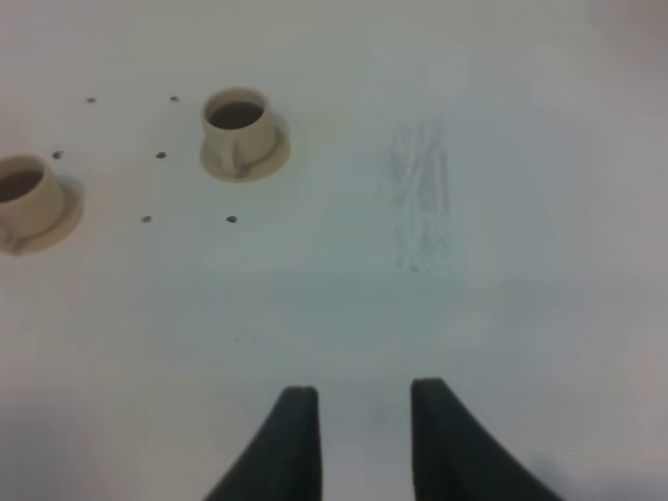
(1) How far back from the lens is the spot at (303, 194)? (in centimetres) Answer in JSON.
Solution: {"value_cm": 47.0}
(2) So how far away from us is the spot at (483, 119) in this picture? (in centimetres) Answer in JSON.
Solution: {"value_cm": 50.4}
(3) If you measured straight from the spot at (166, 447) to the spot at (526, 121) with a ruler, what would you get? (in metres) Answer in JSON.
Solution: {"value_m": 0.355}
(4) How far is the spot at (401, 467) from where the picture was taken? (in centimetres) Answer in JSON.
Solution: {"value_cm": 33.7}
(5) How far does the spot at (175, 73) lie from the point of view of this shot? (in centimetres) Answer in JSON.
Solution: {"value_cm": 57.7}
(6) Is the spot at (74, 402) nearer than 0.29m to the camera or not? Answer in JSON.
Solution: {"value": false}
